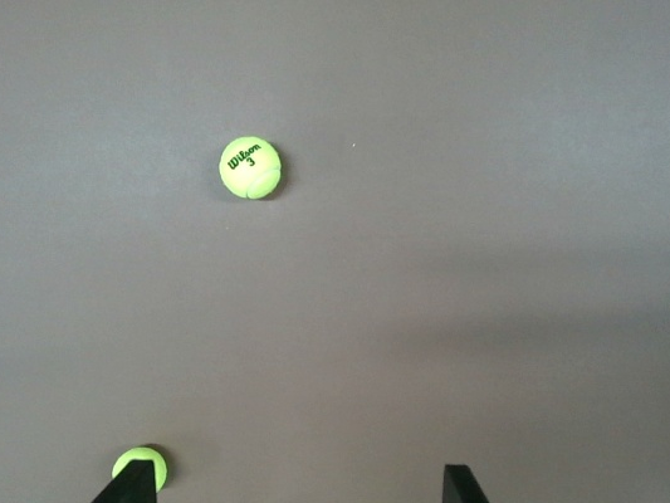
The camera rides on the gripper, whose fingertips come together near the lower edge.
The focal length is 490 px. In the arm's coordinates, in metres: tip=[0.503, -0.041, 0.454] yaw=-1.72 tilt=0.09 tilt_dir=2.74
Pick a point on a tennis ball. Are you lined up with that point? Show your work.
Tennis ball: pixel (249, 166)
Where the gripper would land: (330, 293)
Gap right in the image ≈ -0.084 m
Gap up in the image ≈ 0.151 m
Image right, in the arm's axes = (cos(yaw), sin(yaw)) = (cos(-1.72), sin(-1.72)) = (-0.149, -0.989)
Image up, in the arm's axes = (-sin(yaw), cos(yaw)) = (0.989, -0.149)
Move = gap right × image right + gap up × image up = -0.084 × (-0.149, -0.989) + 0.151 × (0.989, -0.149) = (0.162, 0.061) m
Target = tip + move = (0.503, -0.041) + (0.162, 0.061) = (0.665, 0.020) m
Length of the move = √(0.162² + 0.061²) = 0.173 m
Lined up (within 0.02 m)? 0.173 ≥ 0.02, so no
